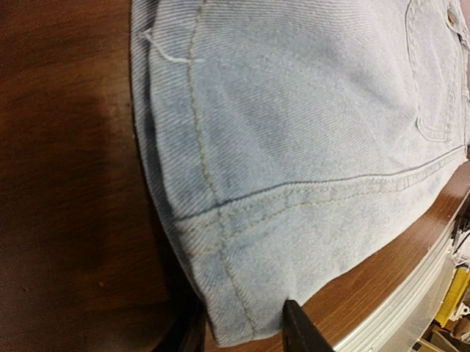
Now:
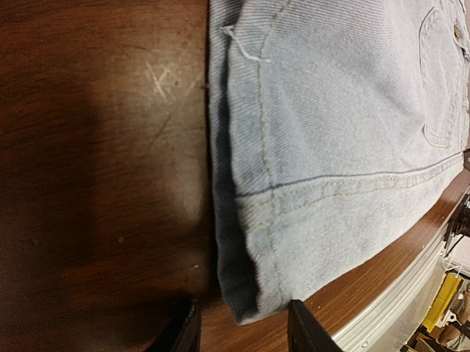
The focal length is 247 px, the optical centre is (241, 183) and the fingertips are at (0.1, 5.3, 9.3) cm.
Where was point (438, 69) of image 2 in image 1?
[431, 56]
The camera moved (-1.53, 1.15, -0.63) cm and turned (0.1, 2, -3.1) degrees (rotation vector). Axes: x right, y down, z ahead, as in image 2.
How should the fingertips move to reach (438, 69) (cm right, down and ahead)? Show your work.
Same point in image 1: (431, 56)
Lens distortion: too large to triangulate
Depth by eye: about 16.4 cm
Right of the camera: about 18.6 cm
Down from the camera: about -10.8 cm
From the fingertips = (right, down, depth) - fingertips = (18.6, -10.8, 16.4) - (0.1, 5.3, 9.3) = (18.5, -16.1, 7.1) cm
Is that point where the fingertips would close? no
